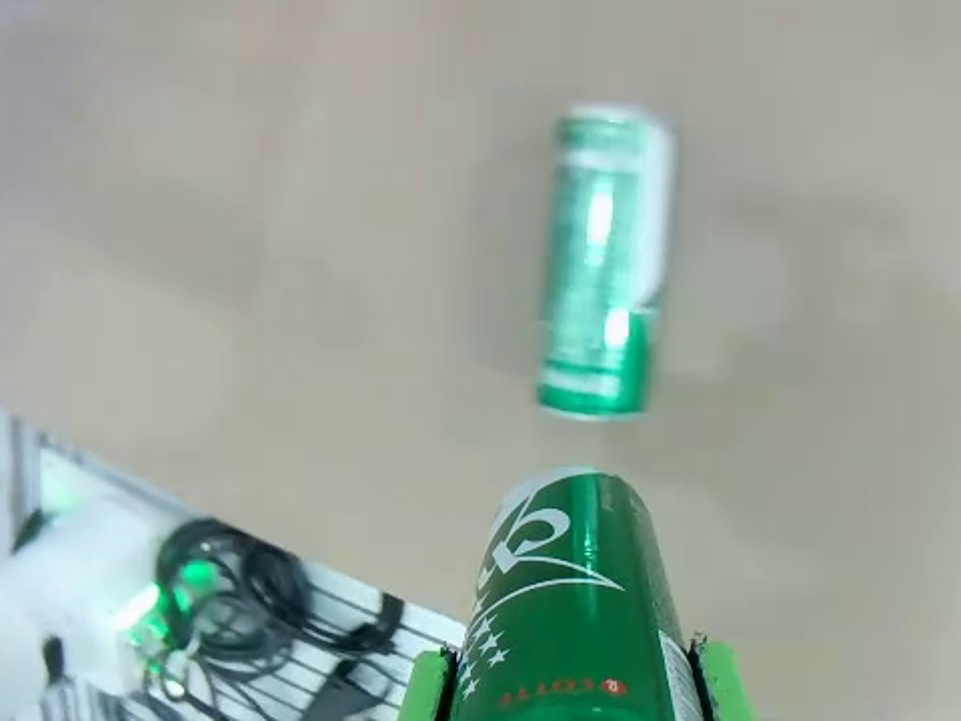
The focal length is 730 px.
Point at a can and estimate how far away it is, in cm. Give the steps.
Pixel: (607, 253)
Endpoints: (594, 418), (618, 106)
Size in the image = √((618 − 594)² + (418 − 106)²) = 313 px
True size ≈ 13.8 cm
Distance from the camera = focal length × true size / size in the image = 730 × 13.8 / 313 = 32.2 cm
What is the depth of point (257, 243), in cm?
37.6
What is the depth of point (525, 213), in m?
0.343
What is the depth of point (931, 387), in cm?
32.8
